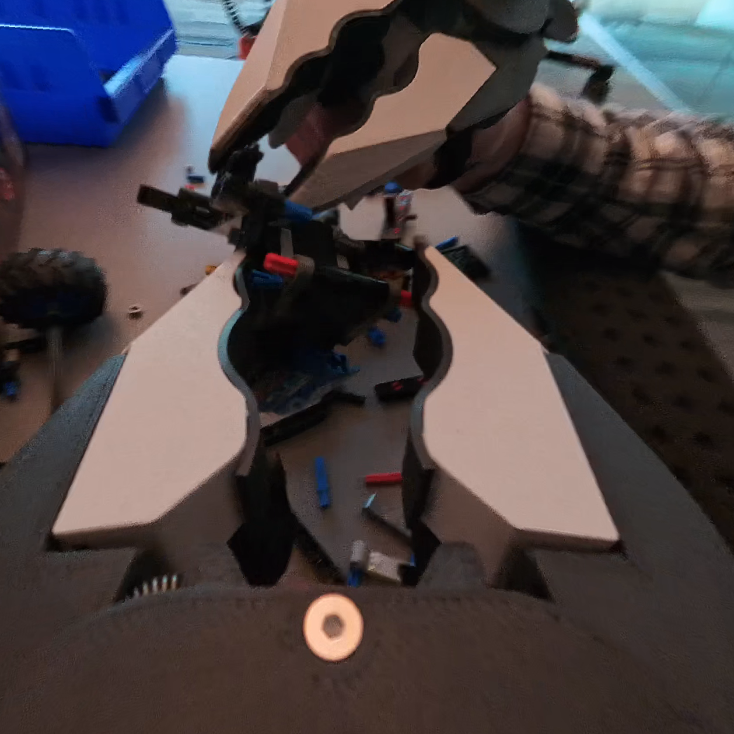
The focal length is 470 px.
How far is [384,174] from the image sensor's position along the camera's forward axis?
13.7 centimetres

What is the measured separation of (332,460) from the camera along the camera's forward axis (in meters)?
0.246

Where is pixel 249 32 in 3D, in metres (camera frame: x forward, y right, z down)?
(1.779, -0.500, -1.418)

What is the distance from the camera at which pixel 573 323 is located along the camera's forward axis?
296 millimetres

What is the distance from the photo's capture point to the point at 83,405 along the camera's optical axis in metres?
0.079

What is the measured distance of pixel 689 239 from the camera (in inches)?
12.80

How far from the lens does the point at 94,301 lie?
0.254 metres

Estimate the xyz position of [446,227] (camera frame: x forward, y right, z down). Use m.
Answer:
(0.377, 0.063, -0.117)

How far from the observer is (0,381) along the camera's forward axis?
241mm

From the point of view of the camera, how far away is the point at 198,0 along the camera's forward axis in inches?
112.11

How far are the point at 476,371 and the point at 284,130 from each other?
0.131m

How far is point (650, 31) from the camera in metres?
3.294

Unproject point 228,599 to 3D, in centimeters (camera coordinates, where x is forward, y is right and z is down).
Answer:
(5.5, -1.5, 2.5)
